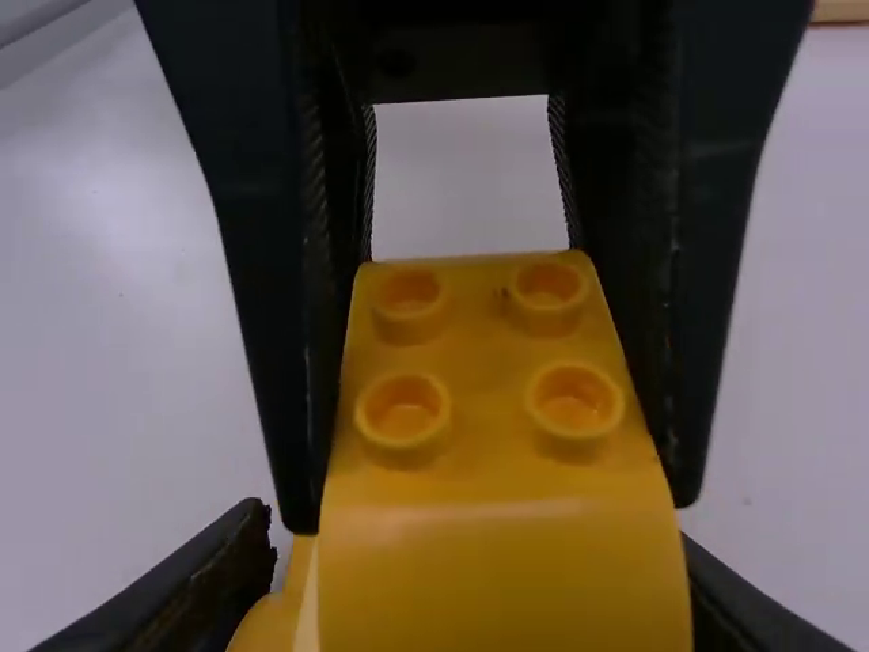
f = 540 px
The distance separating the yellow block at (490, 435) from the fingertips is 4.8 cm.
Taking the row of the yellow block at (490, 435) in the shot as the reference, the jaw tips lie below it.
